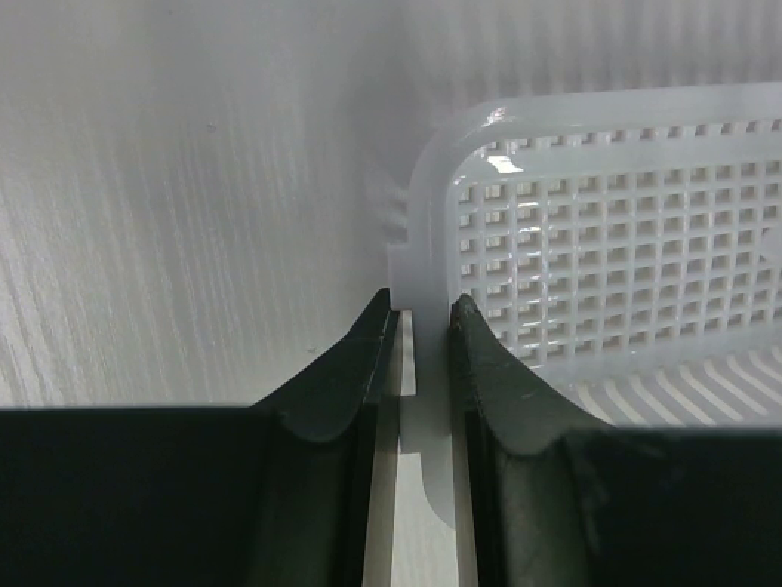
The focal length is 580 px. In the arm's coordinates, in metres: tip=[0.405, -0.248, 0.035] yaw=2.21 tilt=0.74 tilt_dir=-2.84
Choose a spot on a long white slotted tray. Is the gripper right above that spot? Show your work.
Long white slotted tray: pixel (673, 248)
Where the gripper would land: (422, 309)
Error right in the picture ≈ 0.083 m
Error up in the picture ≈ 0.009 m
Picture right, in the arm's axes = (cos(yaw), sin(yaw)) = (cos(2.21), sin(2.21)) = (-0.597, 0.803)
Picture up, in the arm's axes = (-sin(yaw), cos(yaw)) = (-0.803, -0.597)
Move = error right × picture right + error up × picture up = 0.083 × (-0.597, 0.803) + 0.009 × (-0.803, -0.597) = (-0.057, 0.061) m
Target = tip + move = (0.405, -0.248) + (-0.057, 0.061) = (0.348, -0.187) m
Distance to move = √((-0.057)² + 0.061²) = 0.083 m
Lined up (within 0.02 m)? 0.083 ≥ 0.02, so no
